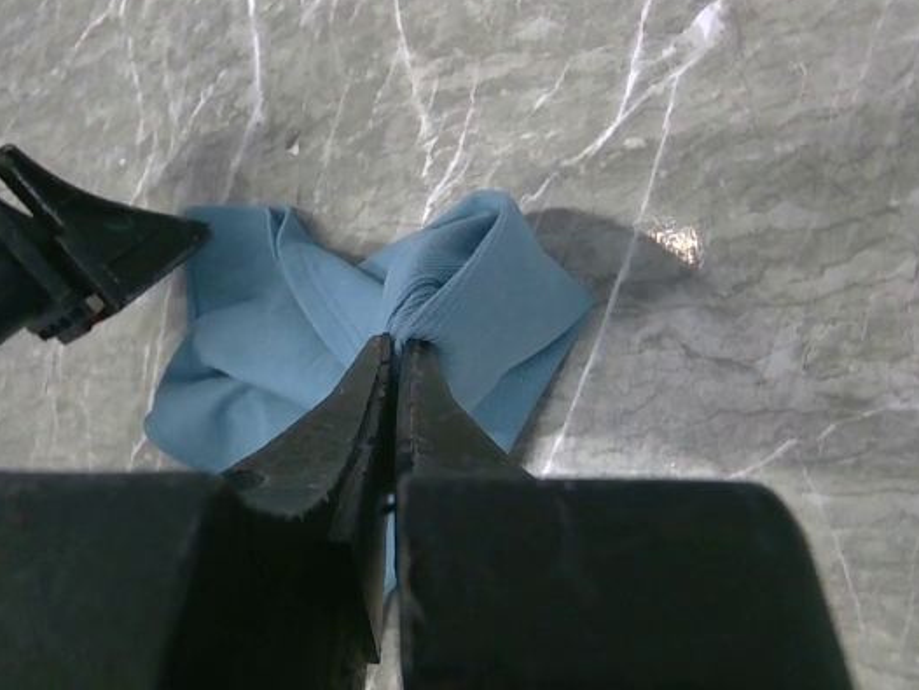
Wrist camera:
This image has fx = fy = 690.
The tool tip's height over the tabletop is 7 inches.
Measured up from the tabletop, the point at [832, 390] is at 0 inches.
